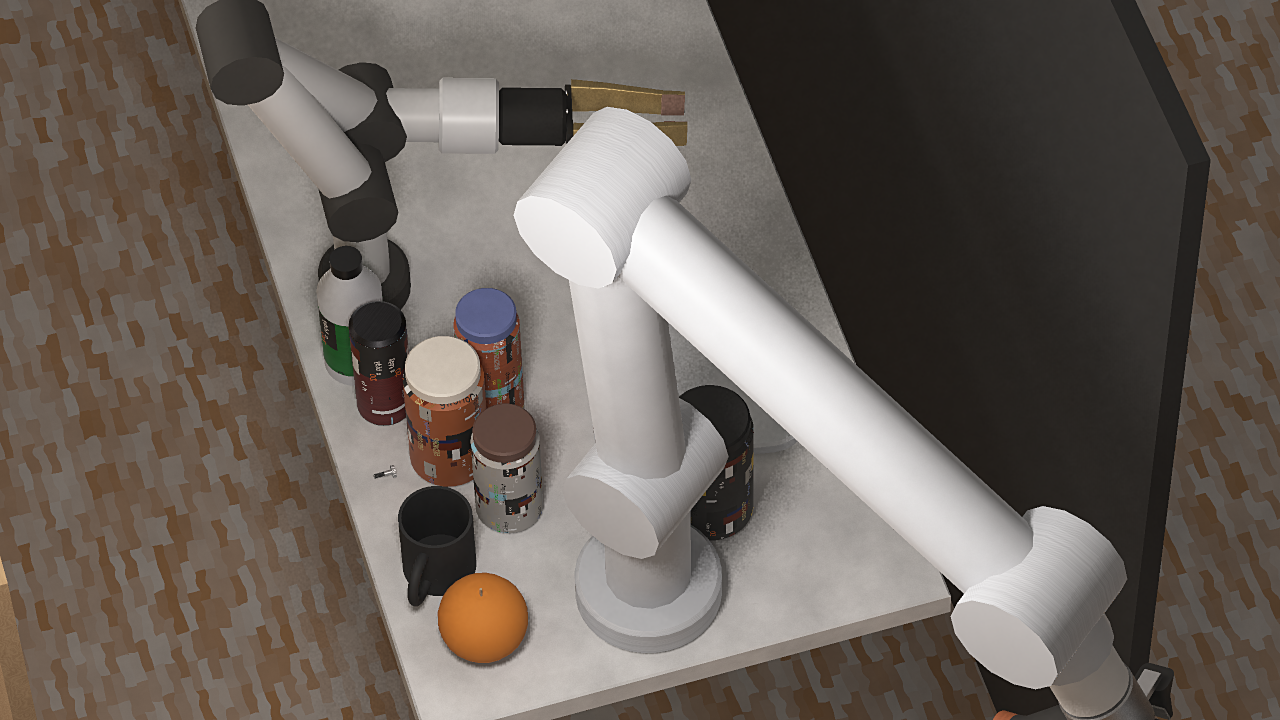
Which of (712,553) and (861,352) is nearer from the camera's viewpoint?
(712,553)

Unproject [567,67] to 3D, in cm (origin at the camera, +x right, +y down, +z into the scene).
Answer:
(-7.2, -28.9, 503.0)

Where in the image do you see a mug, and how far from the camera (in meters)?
[435, 541], 4.702 meters

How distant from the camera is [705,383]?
4802 mm

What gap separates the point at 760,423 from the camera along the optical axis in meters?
4.775

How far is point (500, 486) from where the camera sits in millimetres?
4642

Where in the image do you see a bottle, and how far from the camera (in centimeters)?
(339, 306), 471.7 centimeters

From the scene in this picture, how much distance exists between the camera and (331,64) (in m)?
5.037

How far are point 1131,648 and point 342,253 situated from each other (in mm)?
837

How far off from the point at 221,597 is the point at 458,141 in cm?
99.8

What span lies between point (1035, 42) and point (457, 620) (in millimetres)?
737

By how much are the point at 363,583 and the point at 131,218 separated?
58.0 centimetres

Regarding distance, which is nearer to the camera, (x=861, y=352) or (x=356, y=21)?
(x=356, y=21)

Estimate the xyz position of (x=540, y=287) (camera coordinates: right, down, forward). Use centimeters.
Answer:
(-9.5, -6.9, 487.4)

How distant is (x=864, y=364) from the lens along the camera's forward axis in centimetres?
569.5

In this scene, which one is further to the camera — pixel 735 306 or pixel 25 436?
pixel 25 436

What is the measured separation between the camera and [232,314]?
580.3 cm

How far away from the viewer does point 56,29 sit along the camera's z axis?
605.0cm

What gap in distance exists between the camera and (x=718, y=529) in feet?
15.361
